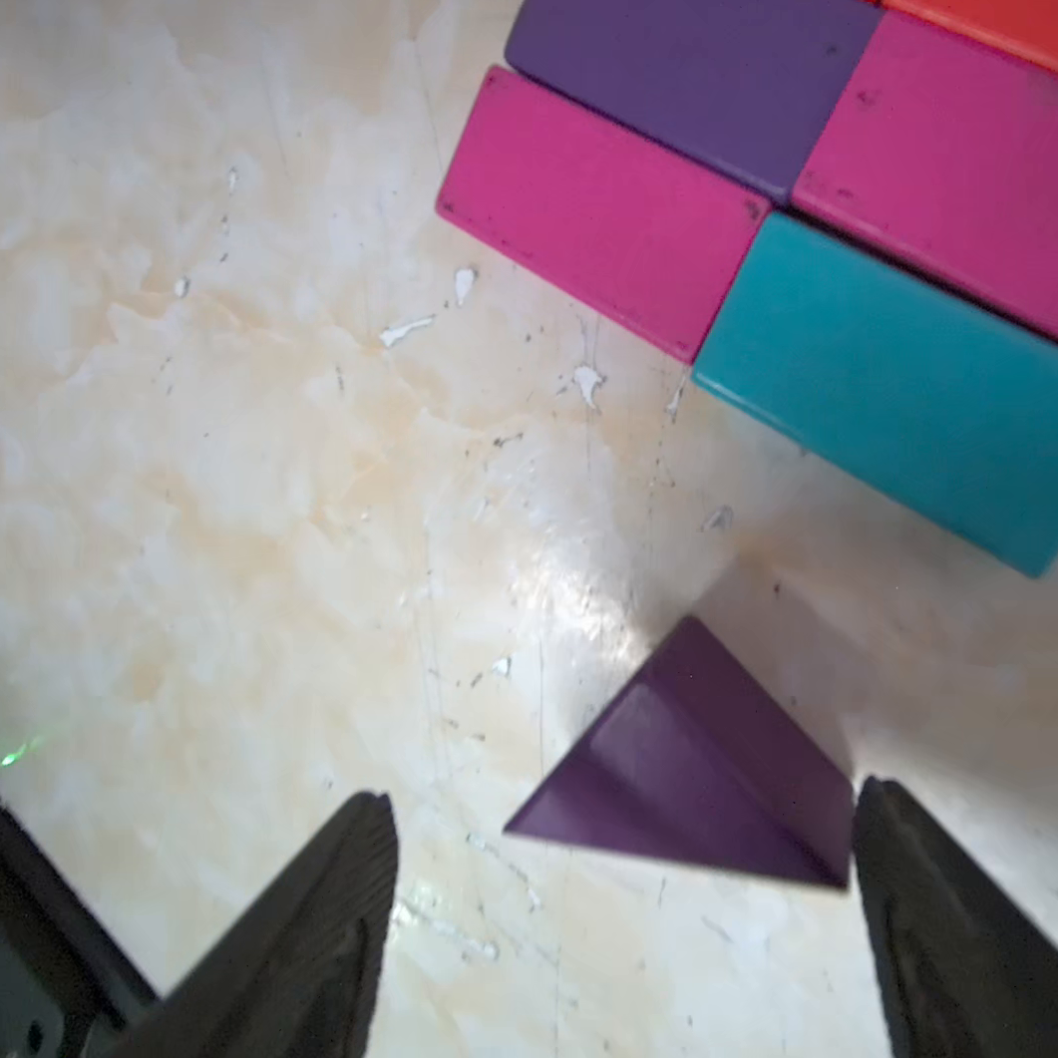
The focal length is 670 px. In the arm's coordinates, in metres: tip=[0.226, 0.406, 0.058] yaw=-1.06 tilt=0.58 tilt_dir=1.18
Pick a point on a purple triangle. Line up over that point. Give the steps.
Purple triangle: pixel (693, 778)
Where the gripper would land: (653, 784)
Offset right in the picture ≈ 0.007 m
Offset up in the picture ≈ 0.002 m
Picture right, in the arm's axes = (cos(yaw), sin(yaw)) = (cos(-1.06), sin(-1.06)) = (0.489, -0.872)
Picture up, in the arm's axes = (-sin(yaw), cos(yaw)) = (0.872, 0.489)
Move = offset right × picture right + offset up × picture up = 0.007 × (0.489, -0.872) + 0.002 × (0.872, 0.489) = (0.005, -0.005) m
Goal = tip + move = (0.226, 0.406) + (0.005, -0.005) = (0.231, 0.401) m
Length of the move = √(0.005² + (-0.005)²) = 0.007 m
Lined up to begin with (within 0.02 m)? 0.007 < 0.02, so yes
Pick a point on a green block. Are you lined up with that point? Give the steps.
Green block: pixel (966, 417)
Where the gripper would land: (653, 784)
Offset right in the picture ≈ 0.045 m
Offset up in the picture ≈ 0.054 m
Picture right, in the arm's axes = (cos(yaw), sin(yaw)) = (cos(-1.06), sin(-1.06)) = (0.489, -0.872)
Picture up, in the arm's axes = (-sin(yaw), cos(yaw)) = (0.872, 0.489)
Move = offset right × picture right + offset up × picture up = 0.045 × (0.489, -0.872) + 0.054 × (0.872, 0.489) = (0.069, -0.013) m
Goal = tip + move = (0.226, 0.406) + (0.069, -0.013) = (0.295, 0.393) m
Length of the move = √(0.069² + (-0.013)²) = 0.070 m
Lined up (within 0.02 m)? 0.070 ≥ 0.02, so no
